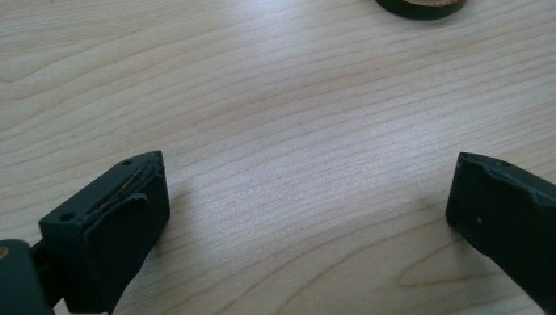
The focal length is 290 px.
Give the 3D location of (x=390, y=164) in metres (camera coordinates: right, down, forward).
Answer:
(0.041, 0.003, 0.104)

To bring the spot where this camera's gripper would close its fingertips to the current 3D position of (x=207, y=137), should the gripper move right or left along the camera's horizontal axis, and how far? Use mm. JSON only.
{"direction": "left", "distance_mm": 37}

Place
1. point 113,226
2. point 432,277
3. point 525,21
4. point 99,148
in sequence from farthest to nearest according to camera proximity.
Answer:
point 525,21
point 99,148
point 432,277
point 113,226

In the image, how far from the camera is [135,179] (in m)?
0.073

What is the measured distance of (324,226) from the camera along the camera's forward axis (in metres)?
0.096

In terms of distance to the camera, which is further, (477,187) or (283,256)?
(283,256)

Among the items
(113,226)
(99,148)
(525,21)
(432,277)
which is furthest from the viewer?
(525,21)

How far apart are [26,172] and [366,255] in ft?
0.414

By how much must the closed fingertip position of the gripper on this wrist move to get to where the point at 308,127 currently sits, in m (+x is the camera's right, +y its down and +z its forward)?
(0.002, -0.013, -0.001)

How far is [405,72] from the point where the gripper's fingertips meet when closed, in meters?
0.059

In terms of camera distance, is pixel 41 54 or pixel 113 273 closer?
pixel 113 273

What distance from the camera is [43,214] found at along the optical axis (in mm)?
99

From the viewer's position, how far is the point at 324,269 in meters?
0.090

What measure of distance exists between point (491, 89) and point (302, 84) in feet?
0.255

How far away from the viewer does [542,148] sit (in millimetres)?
105

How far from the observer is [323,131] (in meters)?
0.110

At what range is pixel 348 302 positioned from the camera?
86 mm

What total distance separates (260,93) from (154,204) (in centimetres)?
6.1

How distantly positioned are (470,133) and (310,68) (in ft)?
0.223

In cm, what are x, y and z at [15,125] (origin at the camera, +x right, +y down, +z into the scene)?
(-10.6, -1.3, 11.4)

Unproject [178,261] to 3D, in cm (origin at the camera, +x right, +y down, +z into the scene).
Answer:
(-3.2, 3.4, 9.2)

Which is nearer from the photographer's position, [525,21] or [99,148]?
[99,148]

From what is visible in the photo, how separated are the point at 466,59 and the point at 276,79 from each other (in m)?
0.083

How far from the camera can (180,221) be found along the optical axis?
9.7 cm

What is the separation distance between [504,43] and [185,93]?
14.2cm

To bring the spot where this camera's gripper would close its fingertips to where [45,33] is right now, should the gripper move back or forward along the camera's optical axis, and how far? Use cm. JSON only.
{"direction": "forward", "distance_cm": 2.2}

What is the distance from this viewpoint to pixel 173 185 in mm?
102
